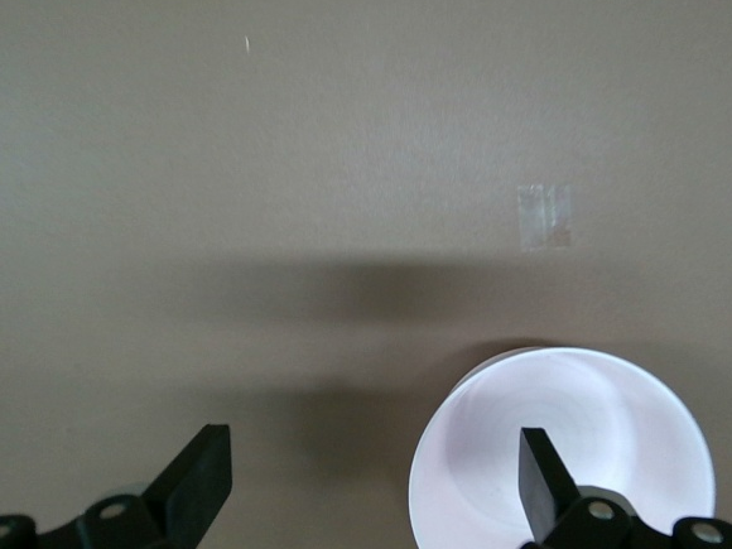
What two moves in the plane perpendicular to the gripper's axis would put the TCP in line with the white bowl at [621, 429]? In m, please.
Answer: Shift 0.111 m right and 0.027 m down.
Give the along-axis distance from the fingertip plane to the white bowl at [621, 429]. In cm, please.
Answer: Looks like 6.2 cm.
